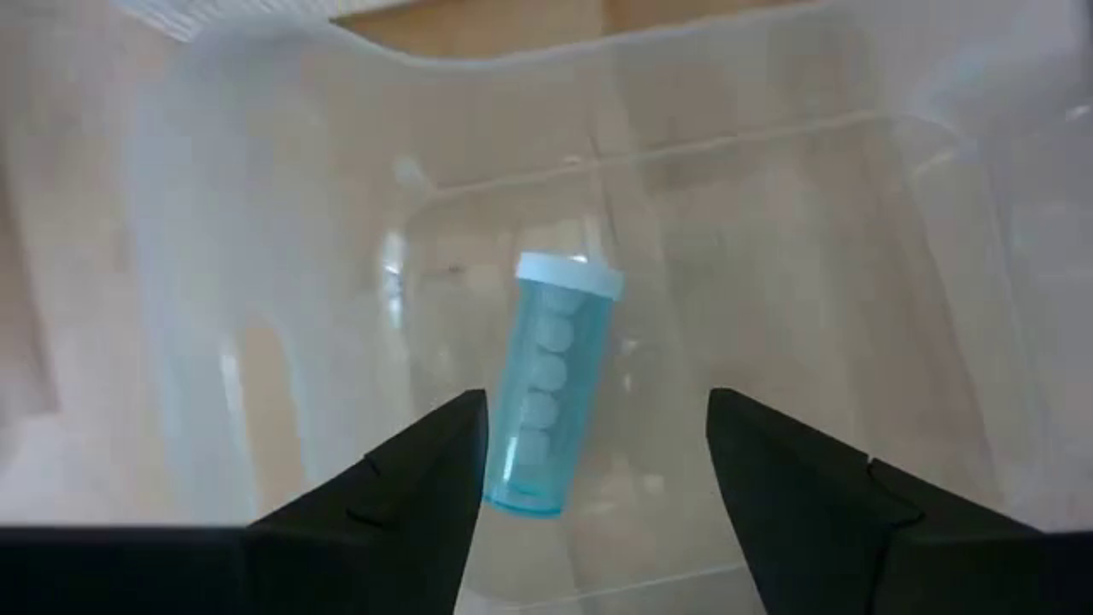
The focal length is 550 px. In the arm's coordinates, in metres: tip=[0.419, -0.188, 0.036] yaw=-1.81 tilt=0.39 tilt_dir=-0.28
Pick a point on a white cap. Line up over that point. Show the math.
White cap: pixel (555, 270)
Spot straight below the gripper: (589, 393)
Offset right in the picture ≈ -0.009 m
Offset up in the picture ≈ 0.031 m
Picture right, in the arm's axes = (cos(yaw), sin(yaw)) = (cos(-1.81), sin(-1.81)) = (-0.237, -0.972)
Picture up, in the arm's axes = (-sin(yaw), cos(yaw)) = (0.972, -0.237)
Move = offset right × picture right + offset up × picture up = -0.009 × (-0.237, -0.972) + 0.031 × (0.972, -0.237) = (0.032, 0.001) m
New position = tip + move = (0.419, -0.188) + (0.032, 0.001) = (0.451, -0.187) m
Distance to move = √(0.032² + 0.001²) = 0.032 m
Already lined up (within 0.02 m)? 0.032 ≥ 0.02, so no
